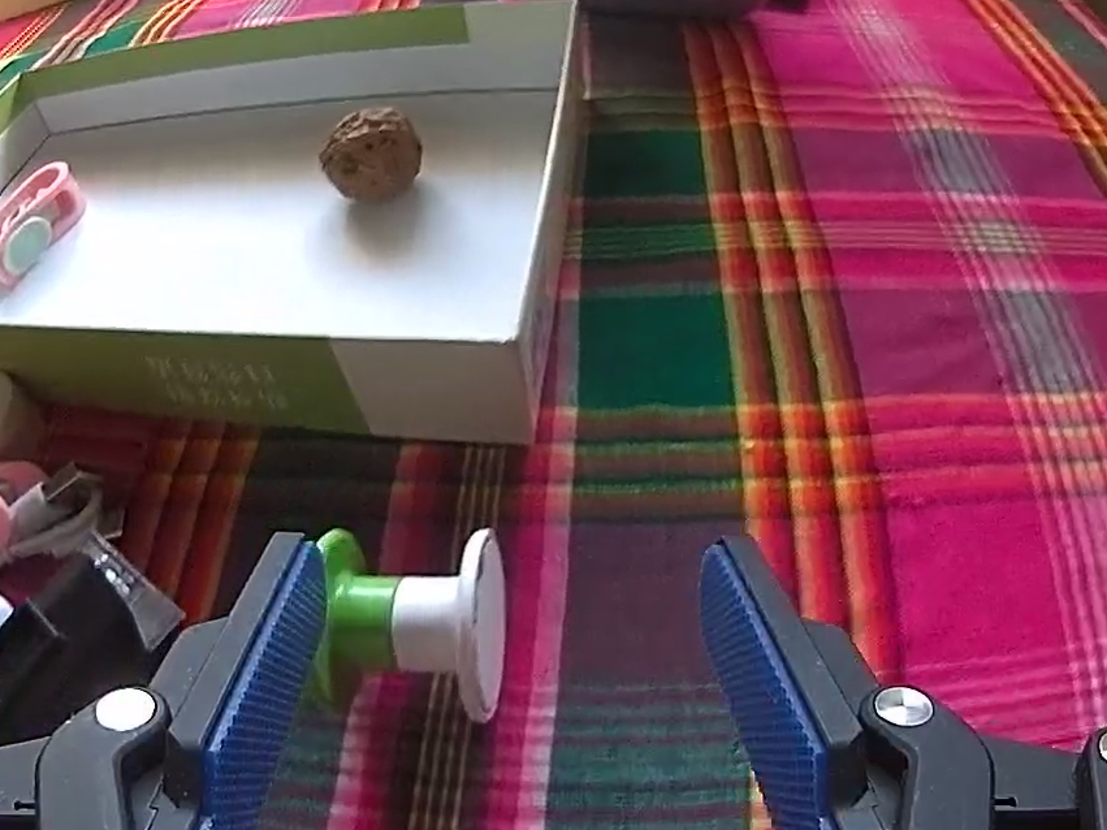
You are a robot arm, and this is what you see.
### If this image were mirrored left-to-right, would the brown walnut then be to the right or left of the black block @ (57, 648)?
Left.

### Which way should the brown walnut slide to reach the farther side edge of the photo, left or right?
Right.

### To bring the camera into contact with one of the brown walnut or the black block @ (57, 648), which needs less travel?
The black block.

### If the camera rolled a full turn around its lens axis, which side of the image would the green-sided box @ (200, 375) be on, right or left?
Left.

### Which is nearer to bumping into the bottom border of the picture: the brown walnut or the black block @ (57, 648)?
The black block.

